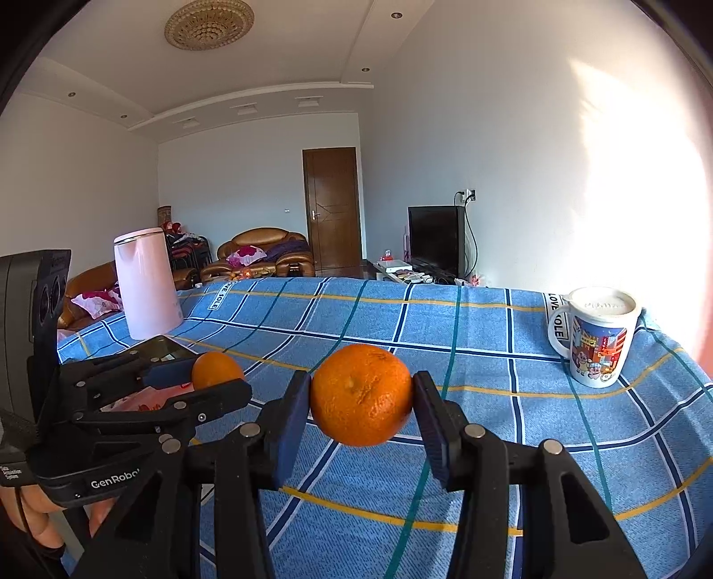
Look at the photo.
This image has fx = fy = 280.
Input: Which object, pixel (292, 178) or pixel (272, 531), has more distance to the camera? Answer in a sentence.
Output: Pixel (292, 178) is further.
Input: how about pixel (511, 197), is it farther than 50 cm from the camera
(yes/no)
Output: yes
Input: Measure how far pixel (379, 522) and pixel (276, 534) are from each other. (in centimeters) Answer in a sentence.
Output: They're about 6.9 cm apart.
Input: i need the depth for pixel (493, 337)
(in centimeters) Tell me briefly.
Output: Looks like 33.4 cm.
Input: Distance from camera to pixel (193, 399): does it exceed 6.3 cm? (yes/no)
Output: yes
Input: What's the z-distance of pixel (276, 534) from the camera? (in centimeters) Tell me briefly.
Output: 12.7 cm or so.
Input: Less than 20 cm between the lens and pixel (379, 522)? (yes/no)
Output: yes
